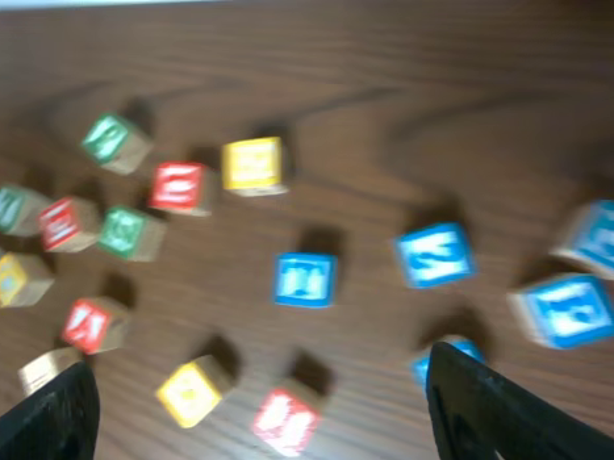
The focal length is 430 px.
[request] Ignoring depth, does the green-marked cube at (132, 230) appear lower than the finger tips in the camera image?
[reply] nope
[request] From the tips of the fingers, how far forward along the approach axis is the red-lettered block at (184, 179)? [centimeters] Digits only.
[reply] 20.0
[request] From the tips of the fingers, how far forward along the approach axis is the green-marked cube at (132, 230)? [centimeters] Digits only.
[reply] 19.3
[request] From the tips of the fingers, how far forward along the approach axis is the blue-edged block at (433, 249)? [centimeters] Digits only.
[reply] 13.6
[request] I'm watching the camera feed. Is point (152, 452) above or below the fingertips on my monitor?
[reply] below
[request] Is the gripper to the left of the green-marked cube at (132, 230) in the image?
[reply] nope
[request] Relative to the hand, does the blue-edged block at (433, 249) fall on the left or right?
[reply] right
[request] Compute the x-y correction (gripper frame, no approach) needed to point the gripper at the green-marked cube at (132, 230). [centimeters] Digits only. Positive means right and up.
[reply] [-8.1, -4.7]
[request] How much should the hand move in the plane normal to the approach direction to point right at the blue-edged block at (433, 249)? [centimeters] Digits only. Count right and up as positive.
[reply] [9.9, -3.2]
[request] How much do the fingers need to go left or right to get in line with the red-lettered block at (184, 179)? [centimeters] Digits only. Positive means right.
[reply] -4.4
